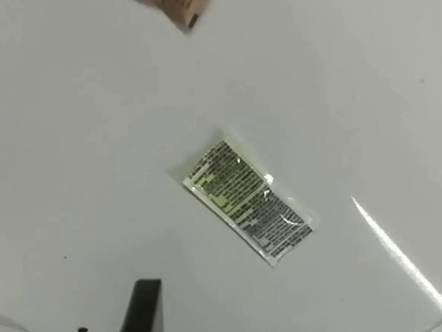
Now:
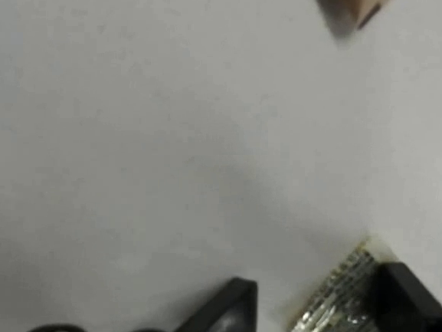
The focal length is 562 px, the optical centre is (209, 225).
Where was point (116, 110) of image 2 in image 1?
[83, 86]
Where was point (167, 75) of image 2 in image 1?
[101, 67]
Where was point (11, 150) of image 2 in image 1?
[43, 110]
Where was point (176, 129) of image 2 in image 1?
[112, 91]
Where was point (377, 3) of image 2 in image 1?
[194, 14]
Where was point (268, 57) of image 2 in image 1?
[148, 50]
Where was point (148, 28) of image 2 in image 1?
[88, 48]
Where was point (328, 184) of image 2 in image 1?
[199, 107]
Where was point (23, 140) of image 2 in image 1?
[46, 105]
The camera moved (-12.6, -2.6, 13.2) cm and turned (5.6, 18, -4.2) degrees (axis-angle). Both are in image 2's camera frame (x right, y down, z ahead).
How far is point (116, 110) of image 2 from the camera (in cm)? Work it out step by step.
In image 1: (83, 86)
Lens distortion: small
Without the rotation = (83, 86) rotated by (-5.6, -18, 4.2) degrees = (-108, 113)
Disparity in x = -108 - 116 = -224 px
Pixels from centre = -108 - 209 = -317 px
Depth = (focal length * move right - pixels from centre * move ahead) / disparity = (562 * (-12.6) - (-317) * 13.2) / (-224) = (-7081.2 - (-4184.4)) / (-224) = -2896.8 / (-224) = 12.9 cm
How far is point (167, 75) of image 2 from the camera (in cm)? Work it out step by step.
In image 1: (101, 67)
Lens distortion: small
Without the rotation = (101, 67) rotated by (-5.6, -18, 4.2) degrees = (-84, 96)
Disparity in x = -84 - 167 = -251 px
Pixels from centre = -84 - 209 = -293 px
Depth = (focal length * move right - pixels from centre * move ahead) / disparity = (562 * (-12.6) - (-293) * 13.2) / (-251) = (-7081.2 - (-3867.6)) / (-251) = -3213.6 / (-251) = 12.8 cm
